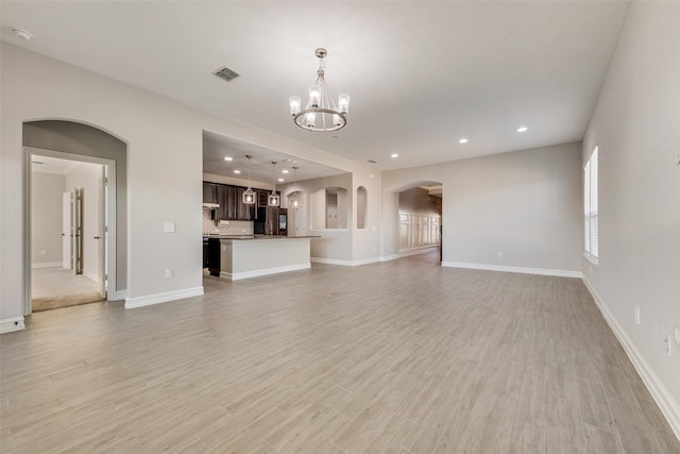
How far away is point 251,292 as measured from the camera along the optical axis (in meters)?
4.77

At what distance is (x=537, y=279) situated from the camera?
599 centimetres

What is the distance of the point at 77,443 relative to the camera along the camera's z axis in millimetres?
1434

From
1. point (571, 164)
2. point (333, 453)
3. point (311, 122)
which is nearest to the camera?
point (333, 453)

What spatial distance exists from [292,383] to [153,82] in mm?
4105

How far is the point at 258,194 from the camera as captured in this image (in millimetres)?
10039

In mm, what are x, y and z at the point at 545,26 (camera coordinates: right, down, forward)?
(1966, -1920, 2613)

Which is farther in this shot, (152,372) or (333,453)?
(152,372)

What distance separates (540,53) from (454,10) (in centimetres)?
135

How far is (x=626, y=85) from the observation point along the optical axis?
102 inches

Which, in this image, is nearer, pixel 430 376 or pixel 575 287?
pixel 430 376

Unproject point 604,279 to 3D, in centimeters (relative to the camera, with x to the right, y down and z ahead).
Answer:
(348, 69, 360)

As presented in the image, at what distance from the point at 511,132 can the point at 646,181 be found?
397cm

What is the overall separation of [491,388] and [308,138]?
5408 mm

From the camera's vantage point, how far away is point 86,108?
11.1 ft

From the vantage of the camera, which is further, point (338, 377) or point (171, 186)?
point (171, 186)

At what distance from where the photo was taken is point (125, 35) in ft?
9.14

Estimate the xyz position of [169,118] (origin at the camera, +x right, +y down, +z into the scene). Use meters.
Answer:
(-2.57, -1.63, 4.12)

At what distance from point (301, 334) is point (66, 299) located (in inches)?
159

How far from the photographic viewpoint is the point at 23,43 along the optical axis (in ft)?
9.48

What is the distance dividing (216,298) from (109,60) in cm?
339

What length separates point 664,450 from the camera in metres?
1.41

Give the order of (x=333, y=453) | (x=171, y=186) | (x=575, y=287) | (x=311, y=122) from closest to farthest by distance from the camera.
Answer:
1. (x=333, y=453)
2. (x=311, y=122)
3. (x=171, y=186)
4. (x=575, y=287)
